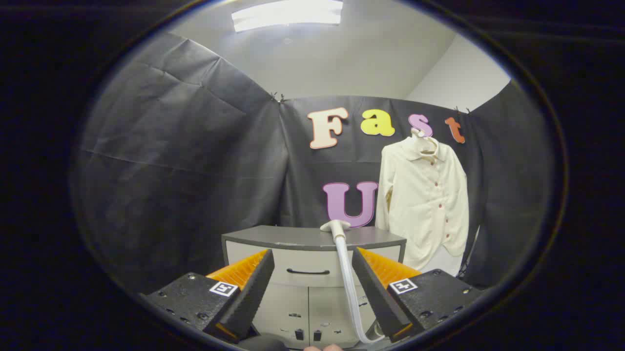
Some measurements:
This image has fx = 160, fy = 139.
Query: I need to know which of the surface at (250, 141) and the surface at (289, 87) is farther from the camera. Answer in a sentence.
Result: The surface at (289, 87) is deeper.
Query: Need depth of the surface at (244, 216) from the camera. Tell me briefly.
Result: Roughly 0.640 m.
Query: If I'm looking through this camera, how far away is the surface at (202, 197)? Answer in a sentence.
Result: The surface at (202, 197) sits about 0.476 m away.
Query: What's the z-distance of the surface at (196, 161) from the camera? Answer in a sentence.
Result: Its depth is about 0.446 m.
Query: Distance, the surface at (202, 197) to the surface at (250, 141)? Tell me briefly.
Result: Somewhere around 0.412 m.
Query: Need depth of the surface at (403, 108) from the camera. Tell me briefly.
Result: Depth: 1.011 m.
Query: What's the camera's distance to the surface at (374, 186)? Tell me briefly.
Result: 0.888 m or so.
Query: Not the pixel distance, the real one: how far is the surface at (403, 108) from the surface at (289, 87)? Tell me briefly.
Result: Close to 1.887 m.
